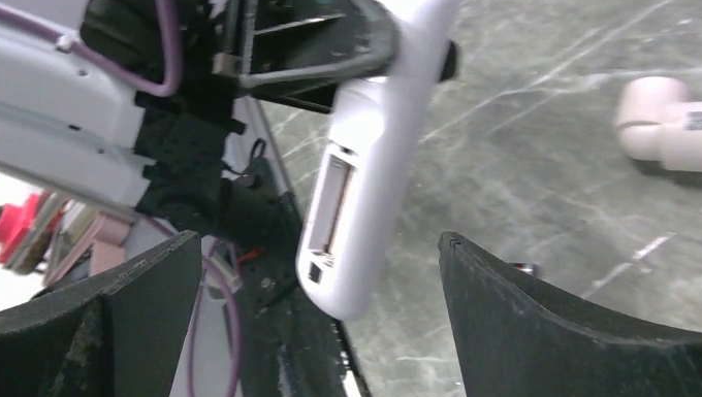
the white pipe fitting at pixel (680, 130) depth: 9.2 inches.
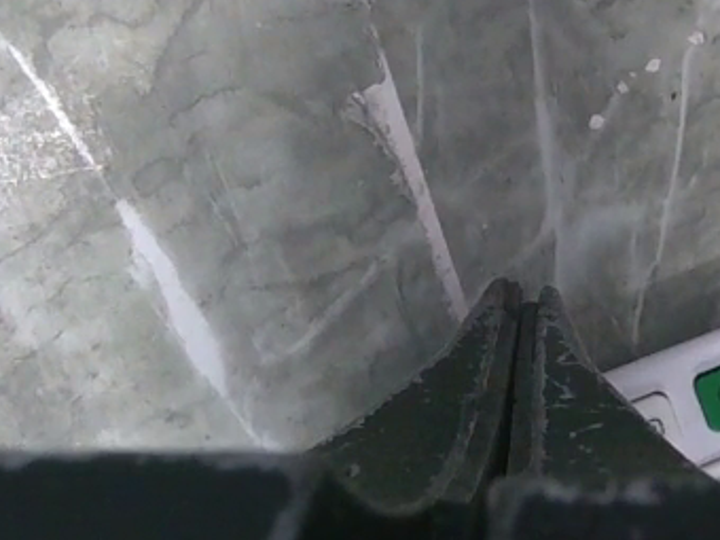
the point at (659, 469) depth: 3.1 inches.
